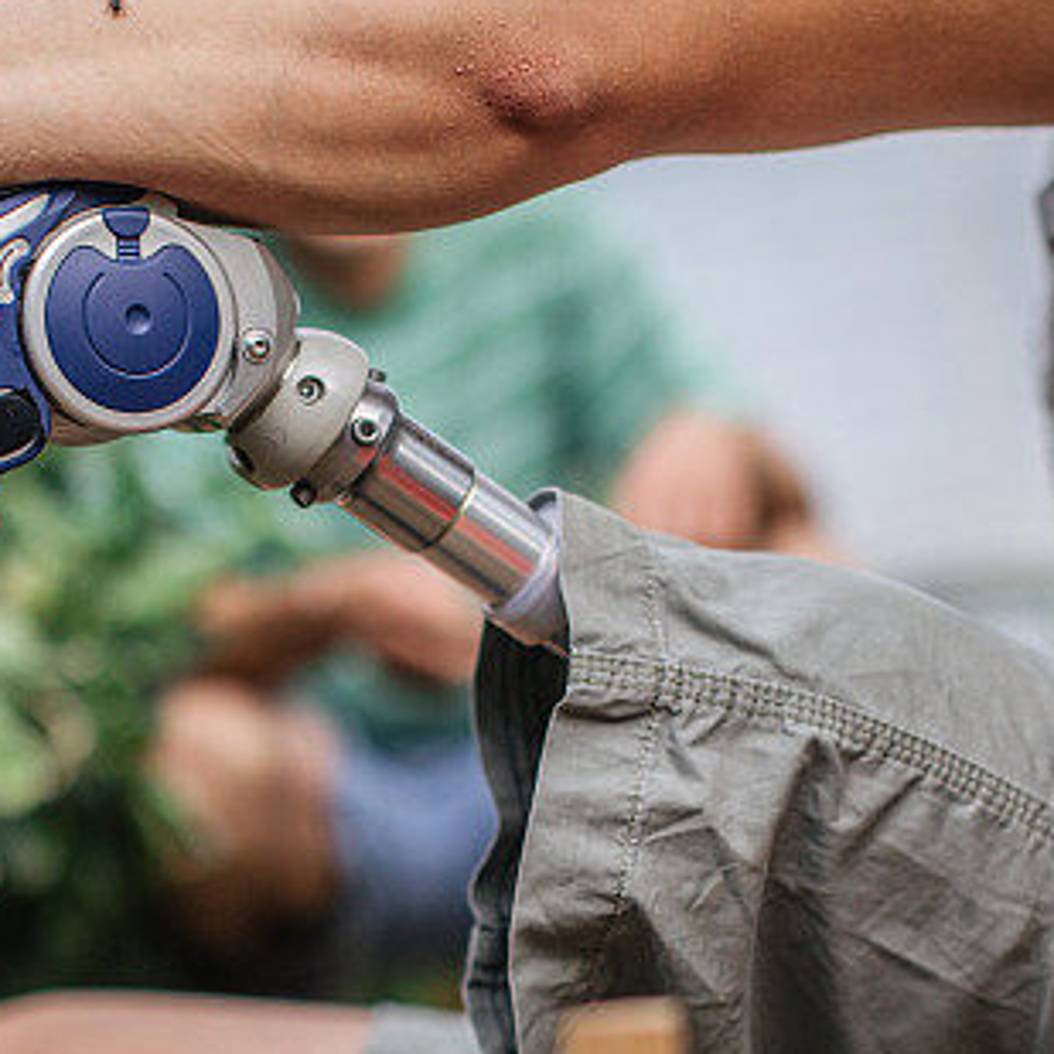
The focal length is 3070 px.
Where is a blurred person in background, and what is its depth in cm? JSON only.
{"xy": [397, 639], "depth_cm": 195.0}
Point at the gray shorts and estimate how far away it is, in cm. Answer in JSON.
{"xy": [956, 905], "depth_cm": 90.8}
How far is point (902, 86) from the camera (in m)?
0.903
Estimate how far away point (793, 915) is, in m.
0.905
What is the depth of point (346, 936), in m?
2.005
